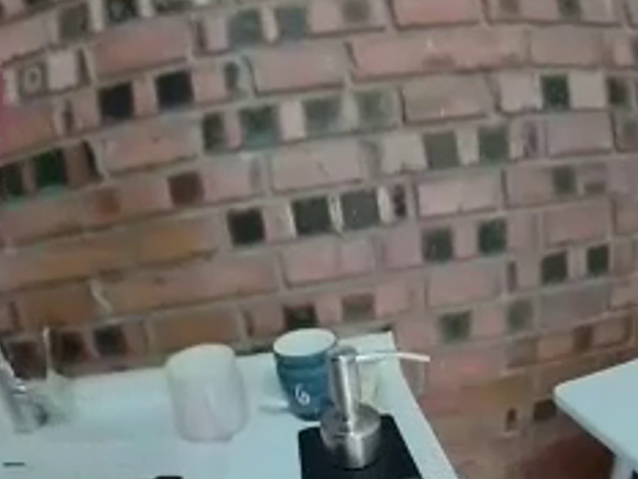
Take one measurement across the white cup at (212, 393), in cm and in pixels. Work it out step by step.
Physical size ≈ 8.4 cm
Endpoints: (171, 400), (244, 388)
Size in the image = √((244 − 171)² + (400 − 388)²) = 74 px
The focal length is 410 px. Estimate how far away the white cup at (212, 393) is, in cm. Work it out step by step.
Depth = focal length × physical size ÷ size in the image = 410 × 8.4 ÷ 74 = 46.5 cm
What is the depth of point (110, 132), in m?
0.47
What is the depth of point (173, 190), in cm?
48.9
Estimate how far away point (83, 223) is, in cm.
49.3
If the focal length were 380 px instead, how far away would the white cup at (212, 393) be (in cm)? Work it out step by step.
Depth = focal length × physical size ÷ size in the image = 380 × 8.4 ÷ 74 = 43.1 cm
